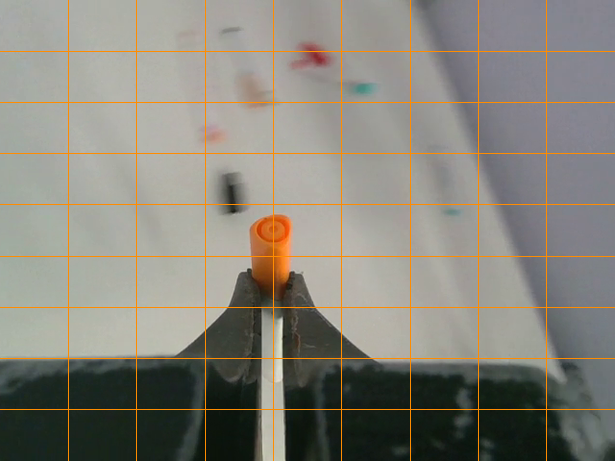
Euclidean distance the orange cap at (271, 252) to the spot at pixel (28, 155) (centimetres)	22
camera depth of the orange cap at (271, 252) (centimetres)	12
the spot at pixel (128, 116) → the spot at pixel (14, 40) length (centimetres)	8
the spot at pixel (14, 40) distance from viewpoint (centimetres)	26
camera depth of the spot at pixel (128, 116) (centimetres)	30
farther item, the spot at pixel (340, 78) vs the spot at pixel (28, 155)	spot at pixel (340, 78)
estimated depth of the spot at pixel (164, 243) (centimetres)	29
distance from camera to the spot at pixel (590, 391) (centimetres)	70
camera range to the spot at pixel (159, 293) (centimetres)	28
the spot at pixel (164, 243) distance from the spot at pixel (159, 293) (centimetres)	4
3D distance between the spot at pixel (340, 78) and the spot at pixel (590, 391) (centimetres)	65
